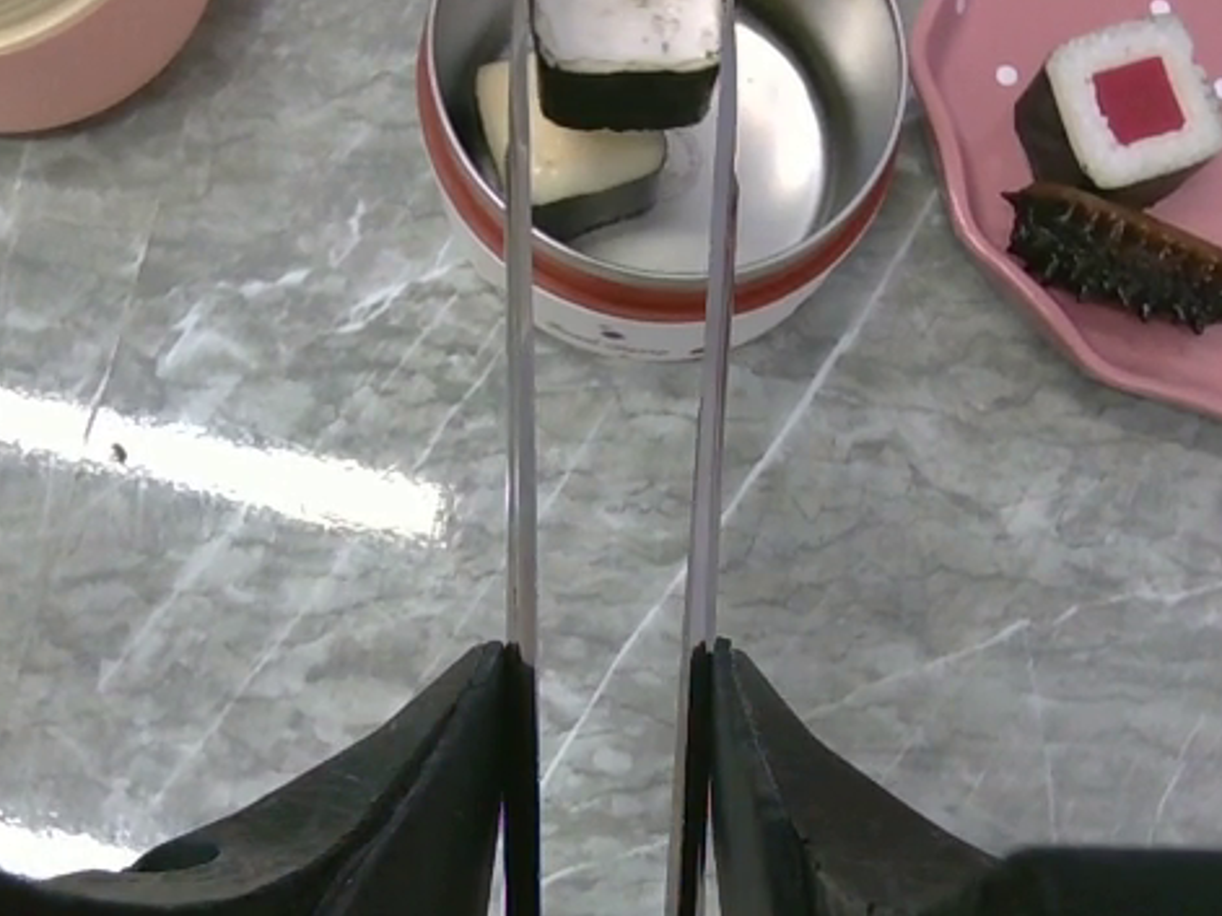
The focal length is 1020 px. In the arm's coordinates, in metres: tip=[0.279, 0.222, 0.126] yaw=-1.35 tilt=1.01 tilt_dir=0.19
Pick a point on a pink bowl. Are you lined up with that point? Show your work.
Pink bowl: at (94, 60)
Going straight down, the gripper lands at: (601, 678)
Error right in the picture ≈ -0.125 m
Error up in the picture ≈ 0.149 m
Picture right, in the arm's axes = (cos(yaw), sin(yaw)) = (cos(-1.35), sin(-1.35)) = (0.219, -0.976)
Picture up, in the arm's axes = (-sin(yaw), cos(yaw)) = (0.976, 0.219)
Move = error right * picture right + error up * picture up = -0.125 * (0.219, -0.976) + 0.149 * (0.976, 0.219) = (0.118, 0.155) m
Target = tip + move = (0.279, 0.222) + (0.118, 0.155) = (0.397, 0.377) m
Distance to move = sqrt(0.118^2 + 0.155^2) = 0.195 m
Lined up (within 0.02 m)? 0.195 >= 0.02, so no
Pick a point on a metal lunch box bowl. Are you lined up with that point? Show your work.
Metal lunch box bowl: at (821, 45)
Going straight down, the gripper lands at: (601, 678)
Error right in the picture ≈ 0.056 m
Error up in the picture ≈ 0.164 m
Picture right, in the arm's axes = (cos(yaw), sin(yaw)) = (cos(-1.35), sin(-1.35)) = (0.219, -0.976)
Picture up, in the arm's axes = (-sin(yaw), cos(yaw)) = (0.976, 0.219)
Move = error right * picture right + error up * picture up = 0.056 * (0.219, -0.976) + 0.164 * (0.976, 0.219) = (0.172, -0.019) m
Target = tip + move = (0.279, 0.222) + (0.172, -0.019) = (0.451, 0.203) m
Distance to move = sqrt(0.172^2 + (-0.019)^2) = 0.173 m
Lined up (within 0.02 m)? 0.173 >= 0.02, so no
